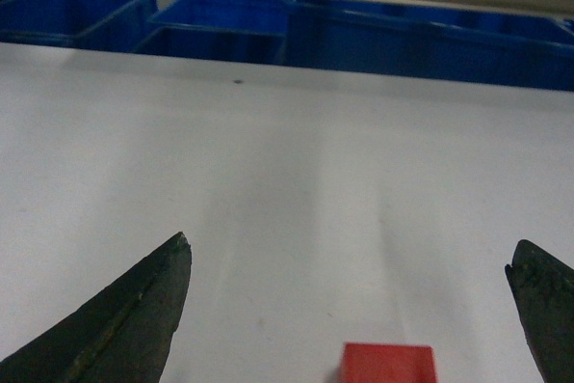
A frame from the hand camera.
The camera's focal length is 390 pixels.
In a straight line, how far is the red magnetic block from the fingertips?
around 64 millimetres

